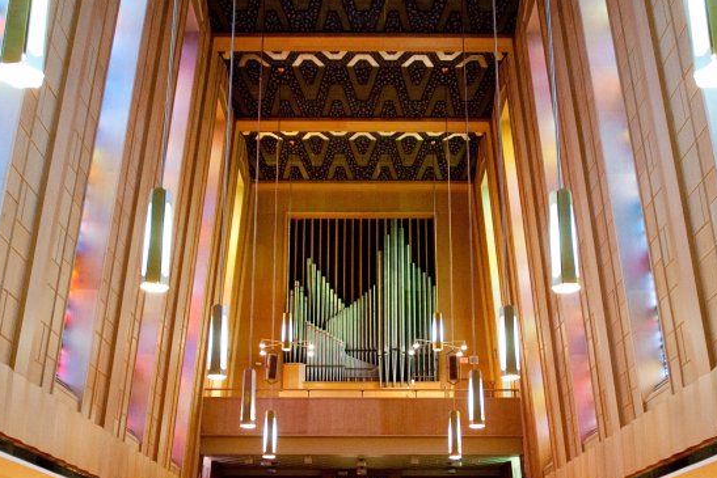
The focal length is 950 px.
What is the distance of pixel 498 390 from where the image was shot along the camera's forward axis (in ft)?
49.5

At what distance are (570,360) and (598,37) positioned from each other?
3.84 meters

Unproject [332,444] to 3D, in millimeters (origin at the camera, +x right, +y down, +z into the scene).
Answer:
(-409, 3215, 14902)

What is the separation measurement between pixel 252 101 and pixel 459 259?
5280mm

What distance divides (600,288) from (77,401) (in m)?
5.16

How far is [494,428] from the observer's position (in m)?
14.9

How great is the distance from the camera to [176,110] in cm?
1215

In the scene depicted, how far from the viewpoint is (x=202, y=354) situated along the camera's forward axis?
14.6 meters

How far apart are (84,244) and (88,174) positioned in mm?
1085

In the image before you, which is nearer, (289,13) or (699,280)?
(699,280)

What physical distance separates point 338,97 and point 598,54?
21.9ft

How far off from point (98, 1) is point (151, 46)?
1.73m

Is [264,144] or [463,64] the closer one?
[463,64]

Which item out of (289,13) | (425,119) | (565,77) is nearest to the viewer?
(565,77)

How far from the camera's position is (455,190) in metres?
18.7

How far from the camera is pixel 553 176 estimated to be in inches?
452

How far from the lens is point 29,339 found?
23.9 feet

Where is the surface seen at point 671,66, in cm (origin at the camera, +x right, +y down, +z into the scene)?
(234, -129, 713)

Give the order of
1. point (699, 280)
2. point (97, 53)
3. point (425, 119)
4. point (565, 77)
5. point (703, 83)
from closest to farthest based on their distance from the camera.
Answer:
point (703, 83) → point (699, 280) → point (97, 53) → point (565, 77) → point (425, 119)

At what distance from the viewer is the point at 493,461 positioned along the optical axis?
628 inches

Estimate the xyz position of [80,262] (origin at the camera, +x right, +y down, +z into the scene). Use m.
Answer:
(-2.66, 0.23, 9.11)

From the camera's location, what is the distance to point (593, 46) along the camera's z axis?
30.7ft

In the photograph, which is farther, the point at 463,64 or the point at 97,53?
the point at 463,64
